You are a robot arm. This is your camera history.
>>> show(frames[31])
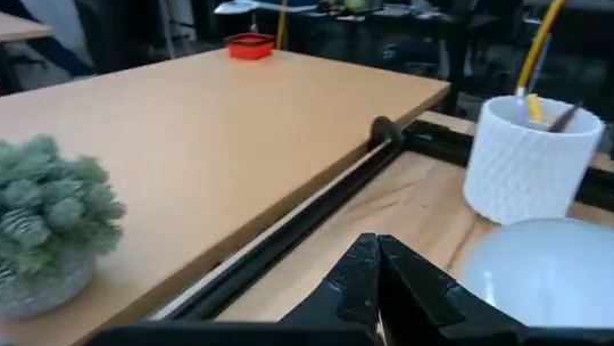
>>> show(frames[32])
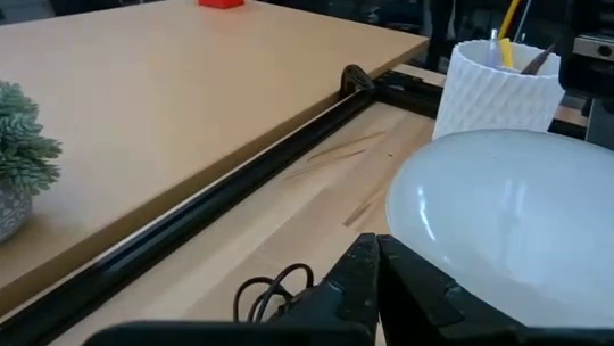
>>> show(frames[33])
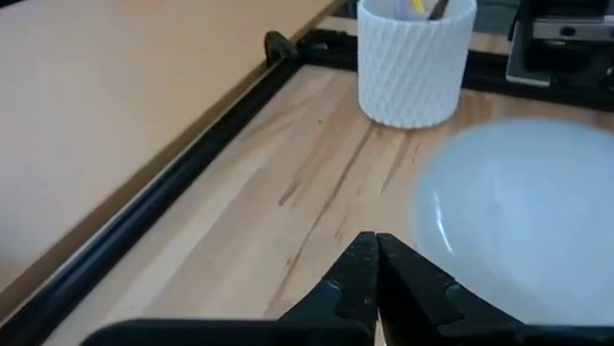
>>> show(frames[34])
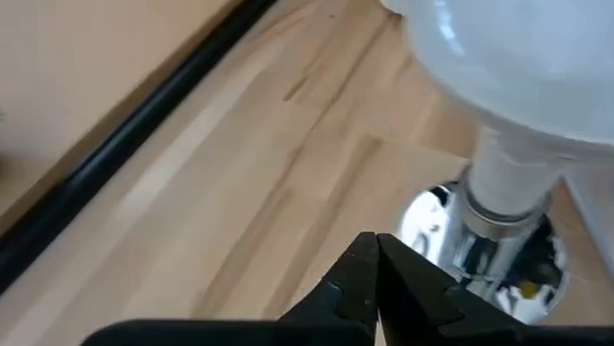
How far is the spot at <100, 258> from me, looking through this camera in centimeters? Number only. 27.2
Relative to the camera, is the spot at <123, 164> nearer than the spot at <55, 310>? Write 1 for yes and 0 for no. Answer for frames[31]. 0
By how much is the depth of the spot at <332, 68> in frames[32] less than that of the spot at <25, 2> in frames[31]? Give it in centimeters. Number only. 216.5
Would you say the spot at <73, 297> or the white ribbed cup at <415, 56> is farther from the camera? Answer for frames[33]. white ribbed cup at <415, 56>
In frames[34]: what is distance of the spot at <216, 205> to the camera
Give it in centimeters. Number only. 28.2
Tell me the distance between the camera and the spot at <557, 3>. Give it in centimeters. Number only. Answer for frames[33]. 17.0
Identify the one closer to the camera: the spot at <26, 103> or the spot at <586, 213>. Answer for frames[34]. spot at <586, 213>
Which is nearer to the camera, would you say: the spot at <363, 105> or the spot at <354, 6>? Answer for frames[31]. spot at <363, 105>
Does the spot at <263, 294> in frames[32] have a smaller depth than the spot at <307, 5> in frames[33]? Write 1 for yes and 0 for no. 1
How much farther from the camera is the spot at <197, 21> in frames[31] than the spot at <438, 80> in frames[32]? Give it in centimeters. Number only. 310.6
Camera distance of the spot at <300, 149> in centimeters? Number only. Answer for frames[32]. 42.9
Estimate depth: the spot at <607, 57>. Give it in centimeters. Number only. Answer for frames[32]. 17.6
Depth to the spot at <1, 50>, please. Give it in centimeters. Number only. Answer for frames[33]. 71.0
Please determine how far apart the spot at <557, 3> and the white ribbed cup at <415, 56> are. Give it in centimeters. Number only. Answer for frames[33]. 18.3
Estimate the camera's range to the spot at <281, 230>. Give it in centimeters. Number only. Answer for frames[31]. 38.7
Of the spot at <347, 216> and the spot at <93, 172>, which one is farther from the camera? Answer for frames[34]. spot at <93, 172>
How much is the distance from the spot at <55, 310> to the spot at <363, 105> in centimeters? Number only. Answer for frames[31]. 60.9
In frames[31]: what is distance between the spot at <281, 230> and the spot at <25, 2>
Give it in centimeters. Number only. 342.7
